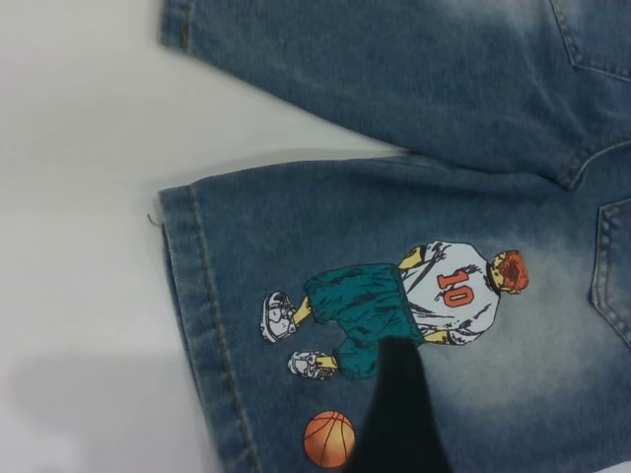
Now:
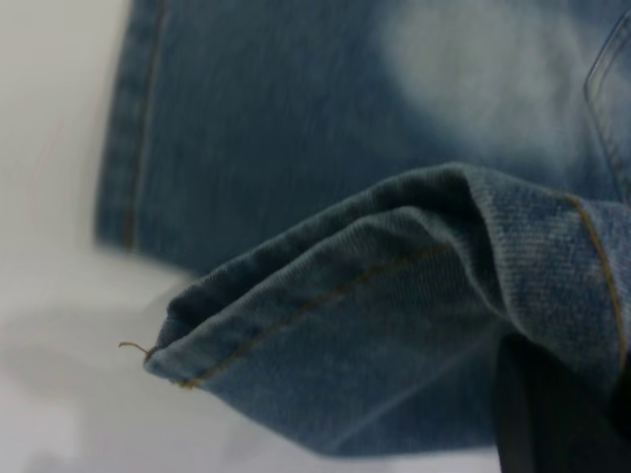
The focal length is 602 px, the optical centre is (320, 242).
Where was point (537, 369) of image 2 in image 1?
on the gripper
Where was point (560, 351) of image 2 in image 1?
on the gripper
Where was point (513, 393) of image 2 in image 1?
on the gripper
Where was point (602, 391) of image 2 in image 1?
on the gripper
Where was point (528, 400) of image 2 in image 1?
on the gripper
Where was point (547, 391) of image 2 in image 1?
on the gripper
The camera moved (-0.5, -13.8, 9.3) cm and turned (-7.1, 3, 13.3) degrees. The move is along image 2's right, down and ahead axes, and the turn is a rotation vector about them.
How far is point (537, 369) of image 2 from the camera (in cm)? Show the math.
Same point in image 1: it moves with the camera, so can't triangulate
Depth by eye ≈ 11.0 cm
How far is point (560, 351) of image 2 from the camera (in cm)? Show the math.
Same point in image 1: it moves with the camera, so can't triangulate
Depth by eye ≈ 10.6 cm
